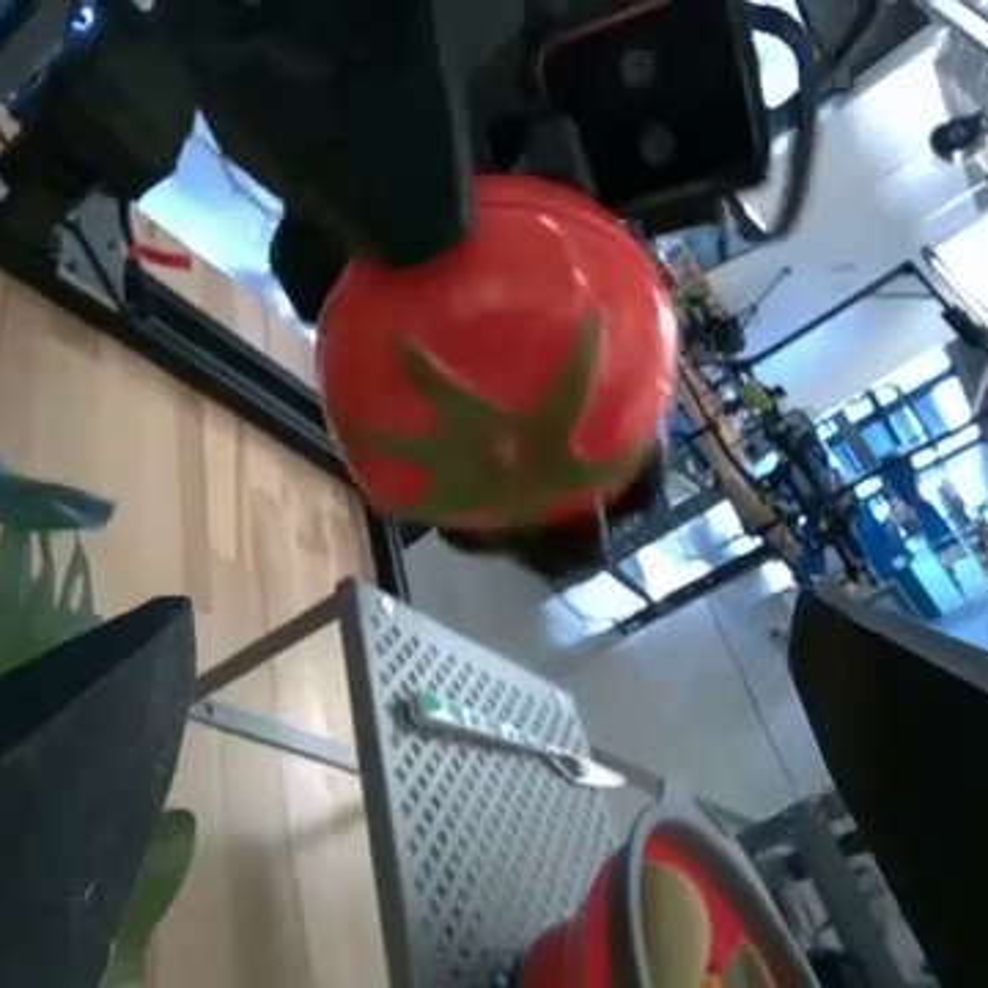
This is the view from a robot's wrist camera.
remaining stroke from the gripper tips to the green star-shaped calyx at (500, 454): 0.7 inches
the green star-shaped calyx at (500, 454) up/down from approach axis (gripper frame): 0.7 inches up
